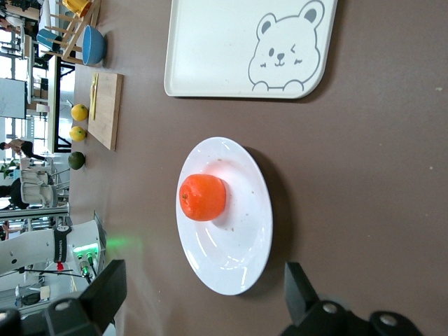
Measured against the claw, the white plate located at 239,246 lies right.
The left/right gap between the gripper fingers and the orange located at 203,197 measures 20 mm left.
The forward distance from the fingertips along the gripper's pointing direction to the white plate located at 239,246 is 227 mm.
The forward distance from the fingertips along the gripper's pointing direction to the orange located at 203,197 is 232 mm.
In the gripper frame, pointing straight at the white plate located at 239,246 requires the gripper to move down.
